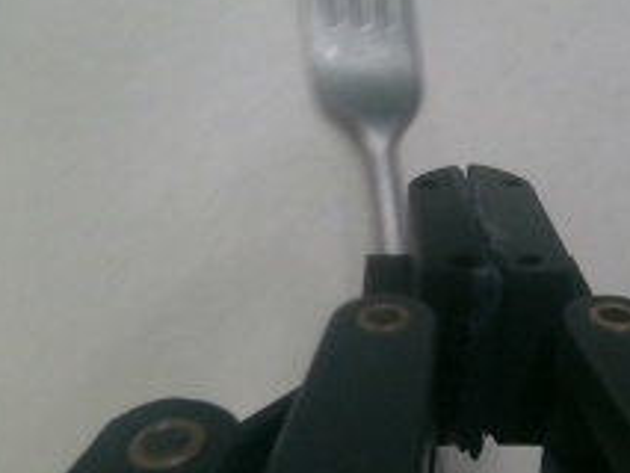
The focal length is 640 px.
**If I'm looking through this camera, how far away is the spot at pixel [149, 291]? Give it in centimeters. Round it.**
13 cm

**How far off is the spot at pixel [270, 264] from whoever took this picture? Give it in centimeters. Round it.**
13 cm

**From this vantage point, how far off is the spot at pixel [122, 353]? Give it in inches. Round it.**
5 in

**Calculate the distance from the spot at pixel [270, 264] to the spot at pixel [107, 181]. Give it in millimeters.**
34 mm

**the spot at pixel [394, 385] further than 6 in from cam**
no

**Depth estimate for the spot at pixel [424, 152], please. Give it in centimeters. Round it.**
14 cm

